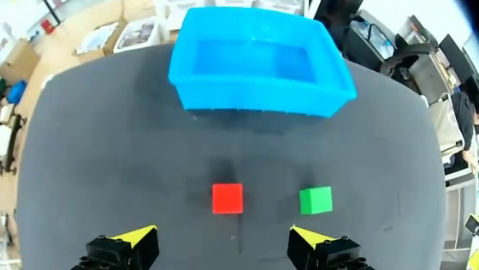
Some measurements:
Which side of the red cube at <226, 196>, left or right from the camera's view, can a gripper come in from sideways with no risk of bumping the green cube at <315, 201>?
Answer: left
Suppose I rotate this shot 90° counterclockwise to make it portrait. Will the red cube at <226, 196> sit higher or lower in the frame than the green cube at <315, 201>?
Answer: lower
